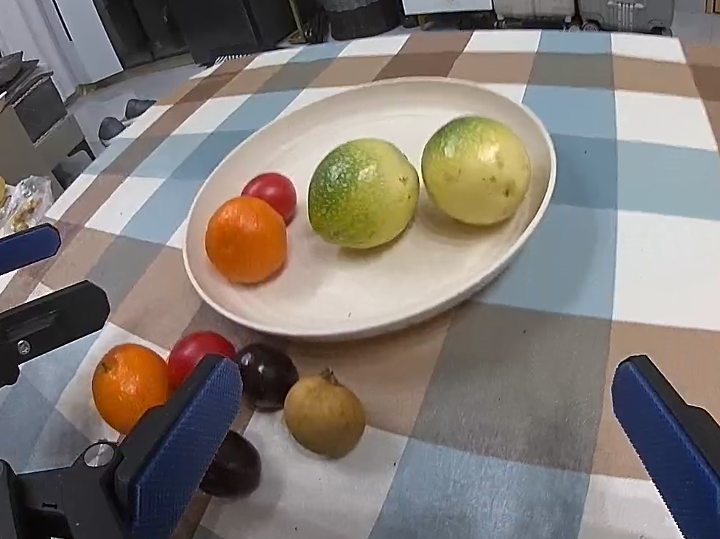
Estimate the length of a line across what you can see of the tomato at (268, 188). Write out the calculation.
True size ≈ 3.0 cm
Edges: (252, 178), (296, 206)
Size in the image = √((296 − 252)² + (206 − 178)²) = 52 px
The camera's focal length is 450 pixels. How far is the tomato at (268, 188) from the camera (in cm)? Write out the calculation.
Depth = focal length × true size / size in the image = 450 × 3.0 / 52 = 26.0 cm
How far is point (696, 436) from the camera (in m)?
0.070
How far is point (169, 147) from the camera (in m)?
0.394
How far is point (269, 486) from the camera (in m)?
0.159
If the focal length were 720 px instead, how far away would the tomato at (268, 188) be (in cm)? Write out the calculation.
Depth = focal length × true size / size in the image = 720 × 3.0 / 52 = 41.5 cm
